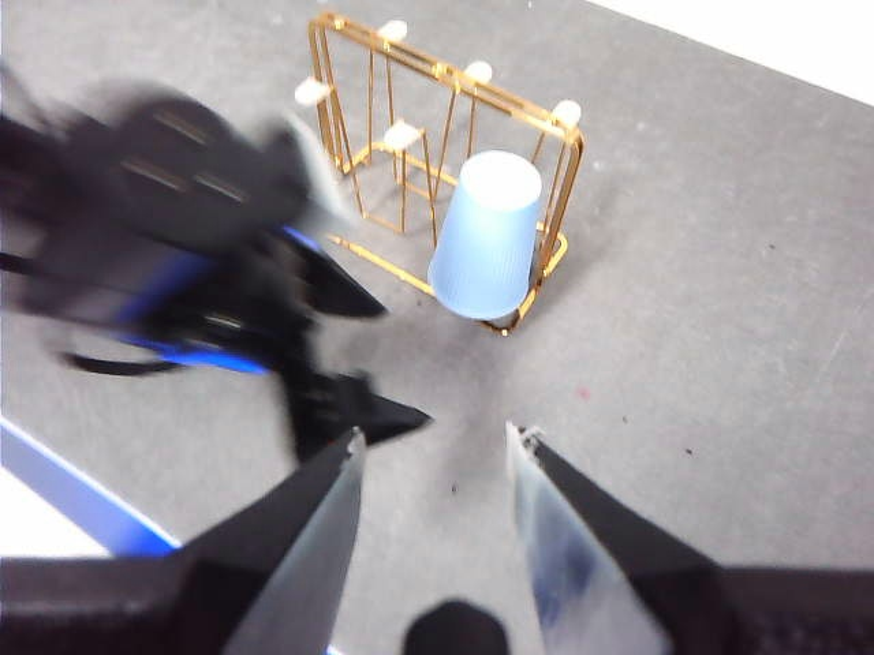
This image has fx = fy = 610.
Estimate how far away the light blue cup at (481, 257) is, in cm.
45.8
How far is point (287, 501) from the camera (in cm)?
9.5
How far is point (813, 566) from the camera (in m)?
0.43
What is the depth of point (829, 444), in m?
0.48
